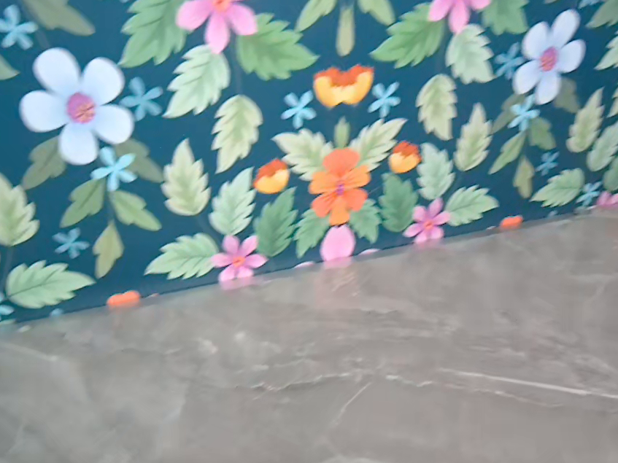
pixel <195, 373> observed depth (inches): 16.6
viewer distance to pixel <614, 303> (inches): 20.7
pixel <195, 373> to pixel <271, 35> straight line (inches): 11.8
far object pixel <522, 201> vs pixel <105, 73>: pixel <522, 201>
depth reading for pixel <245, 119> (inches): 19.7
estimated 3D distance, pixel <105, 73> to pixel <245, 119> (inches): 5.1
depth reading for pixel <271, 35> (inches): 18.9
